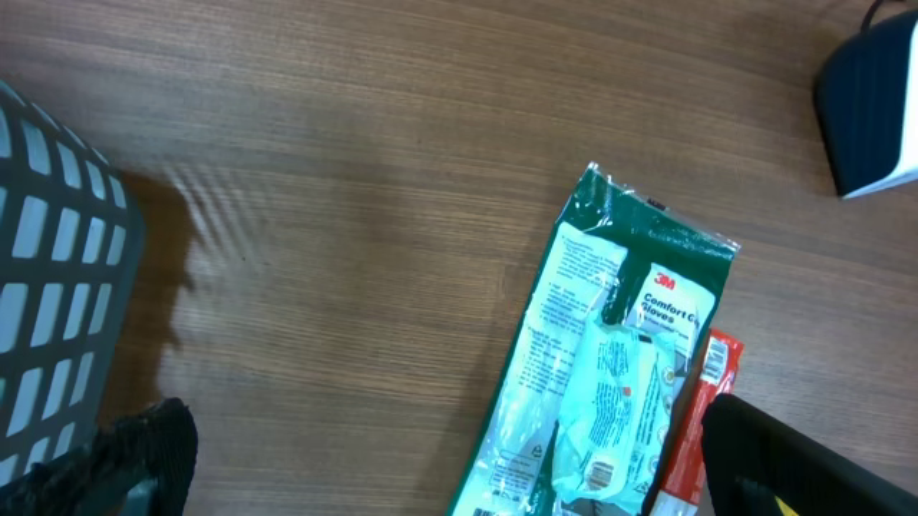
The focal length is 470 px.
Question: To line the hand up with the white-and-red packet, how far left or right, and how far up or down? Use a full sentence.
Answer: The in-plane displacement between the gripper axis and the white-and-red packet amounts to 5.8 inches to the right and 8.4 inches down.

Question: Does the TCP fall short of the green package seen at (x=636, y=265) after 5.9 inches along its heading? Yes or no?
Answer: Yes

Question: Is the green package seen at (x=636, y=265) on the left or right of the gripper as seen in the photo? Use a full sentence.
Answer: In the photo, the green package seen at (x=636, y=265) is found to the right of the gripper.

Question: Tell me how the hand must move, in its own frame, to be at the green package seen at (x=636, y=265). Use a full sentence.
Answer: It's 4.8 inches to the right, 3.0 inches down and 8.7 inches forward in the gripper's frame.

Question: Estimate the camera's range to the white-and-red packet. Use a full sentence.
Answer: In camera coordinates, the white-and-red packet has a depth of 12.5 inches.

